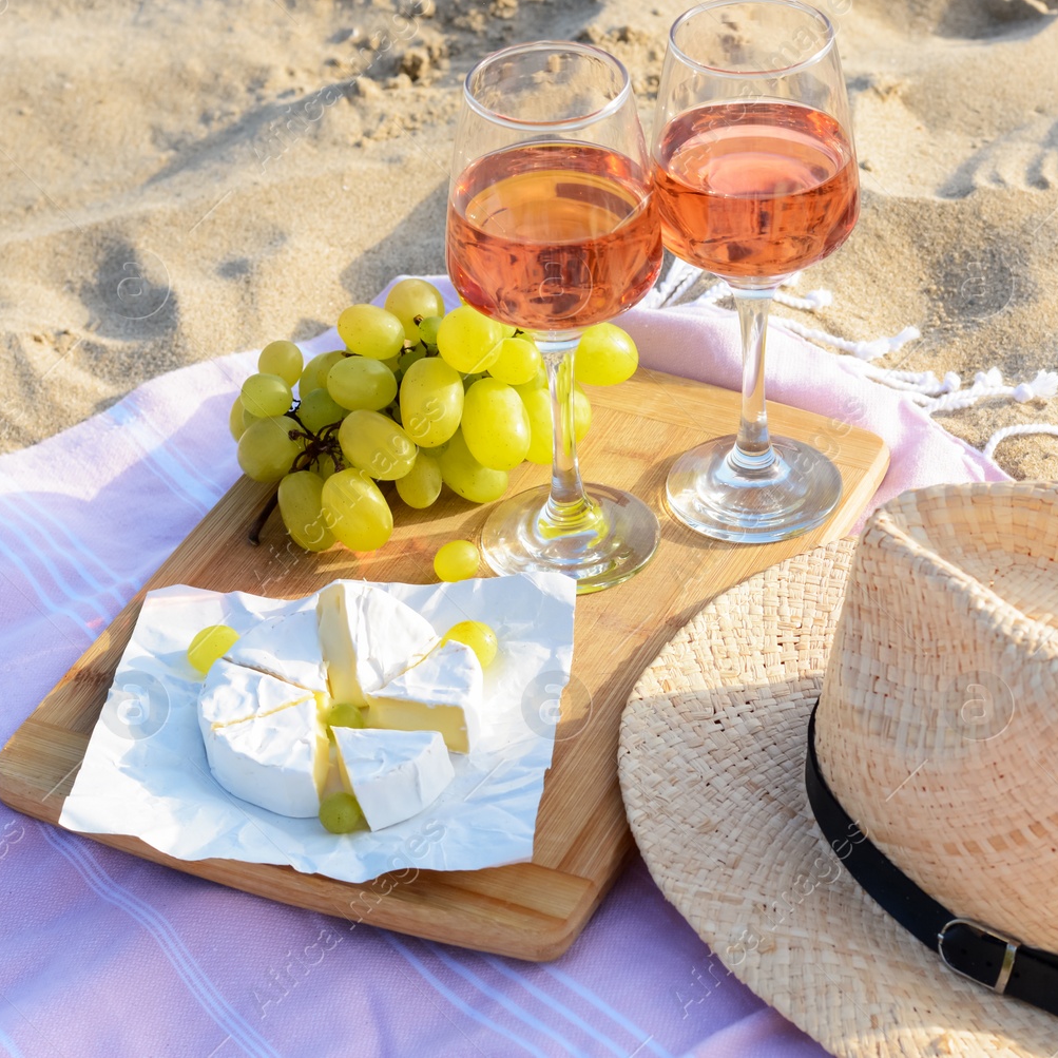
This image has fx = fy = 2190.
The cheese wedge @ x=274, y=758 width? about 4 centimeters
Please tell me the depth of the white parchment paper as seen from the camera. about 72 centimeters
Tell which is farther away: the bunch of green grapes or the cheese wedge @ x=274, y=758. the bunch of green grapes
